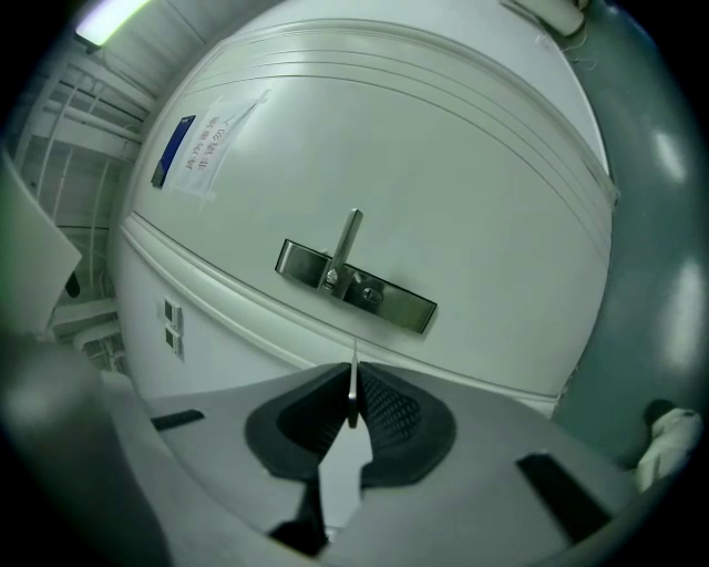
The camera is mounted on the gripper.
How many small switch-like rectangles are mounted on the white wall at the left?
Two
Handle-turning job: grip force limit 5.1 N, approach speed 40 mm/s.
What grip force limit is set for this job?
5.1 N
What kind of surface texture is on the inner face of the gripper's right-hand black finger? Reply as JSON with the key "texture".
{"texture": "small raised bumps in a grid"}
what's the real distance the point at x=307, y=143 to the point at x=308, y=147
1.3 cm.
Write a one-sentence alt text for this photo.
A fisheye view from a gripper facing a pale door with a metal handle, with a paper sign stuck to the door and a grey-green floor to the right.
